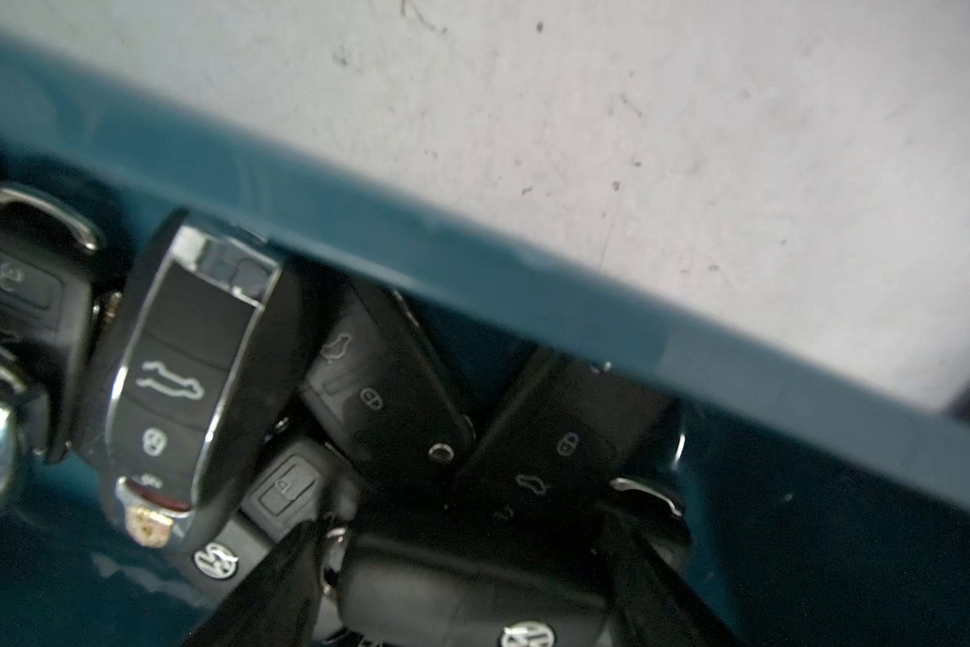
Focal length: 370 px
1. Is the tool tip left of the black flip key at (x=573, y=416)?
Yep
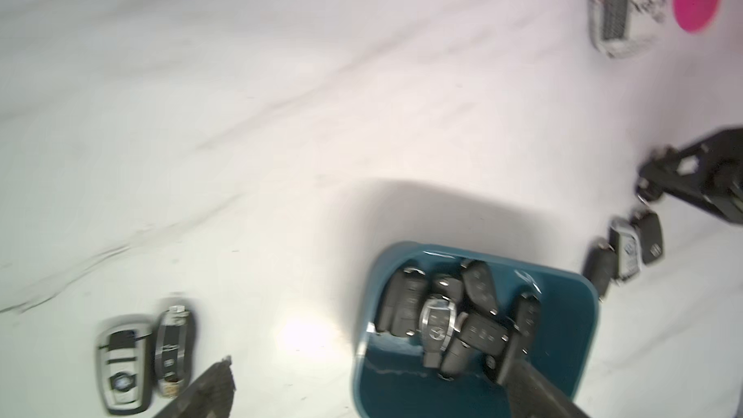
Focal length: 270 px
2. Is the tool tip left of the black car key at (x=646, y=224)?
Yep
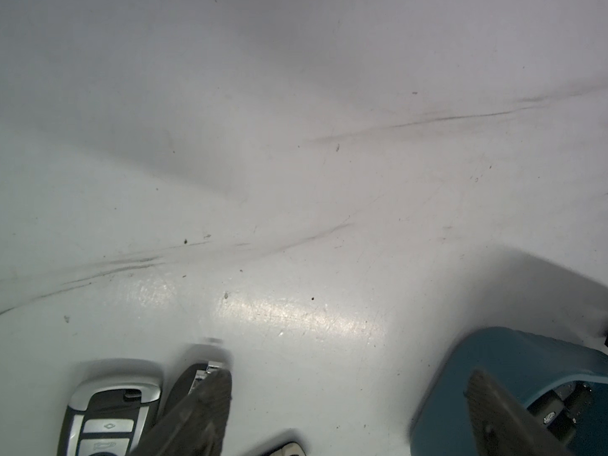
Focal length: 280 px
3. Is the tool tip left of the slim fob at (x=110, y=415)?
Nope
